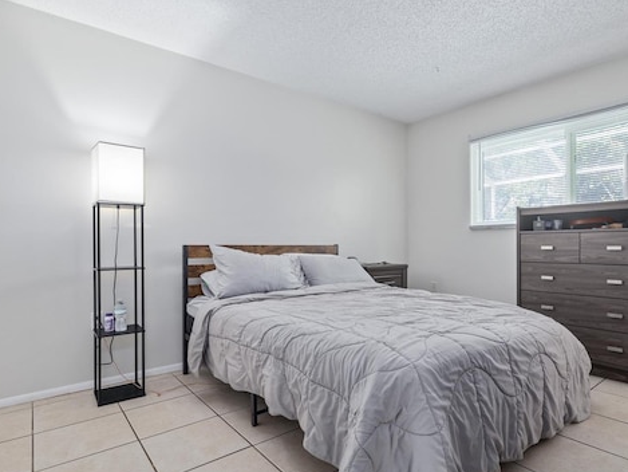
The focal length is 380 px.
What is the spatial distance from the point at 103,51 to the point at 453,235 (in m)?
3.67

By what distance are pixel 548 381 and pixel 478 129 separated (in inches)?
122

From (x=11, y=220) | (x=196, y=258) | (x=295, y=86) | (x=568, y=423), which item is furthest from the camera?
(x=295, y=86)

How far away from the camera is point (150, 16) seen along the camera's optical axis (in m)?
2.68

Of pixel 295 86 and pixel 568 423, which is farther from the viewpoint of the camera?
pixel 295 86

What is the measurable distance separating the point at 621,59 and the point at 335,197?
109 inches

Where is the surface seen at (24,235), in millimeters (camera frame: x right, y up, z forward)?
(-1841, 2, 2559)

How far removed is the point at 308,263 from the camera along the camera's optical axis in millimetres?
3281

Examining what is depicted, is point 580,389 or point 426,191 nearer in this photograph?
point 580,389

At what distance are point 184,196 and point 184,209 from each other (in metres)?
0.11

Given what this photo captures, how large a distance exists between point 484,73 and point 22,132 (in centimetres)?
360

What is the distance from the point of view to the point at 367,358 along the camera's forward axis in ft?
4.63

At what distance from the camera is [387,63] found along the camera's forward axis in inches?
129

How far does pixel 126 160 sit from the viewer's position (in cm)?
260

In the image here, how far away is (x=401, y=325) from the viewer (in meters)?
1.76

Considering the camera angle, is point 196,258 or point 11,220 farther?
point 196,258

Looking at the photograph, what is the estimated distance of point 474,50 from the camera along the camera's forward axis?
3024 mm

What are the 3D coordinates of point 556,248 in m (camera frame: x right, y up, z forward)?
(1.95, -0.10, 2.99)

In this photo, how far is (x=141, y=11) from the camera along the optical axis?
2.63 metres

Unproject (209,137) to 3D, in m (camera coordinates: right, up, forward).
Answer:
(-0.88, 0.83, 3.33)

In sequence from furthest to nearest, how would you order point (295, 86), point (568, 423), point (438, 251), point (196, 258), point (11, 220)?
point (438, 251) > point (295, 86) > point (196, 258) > point (11, 220) > point (568, 423)

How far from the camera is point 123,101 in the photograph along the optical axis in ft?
9.68

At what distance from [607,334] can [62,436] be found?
352cm
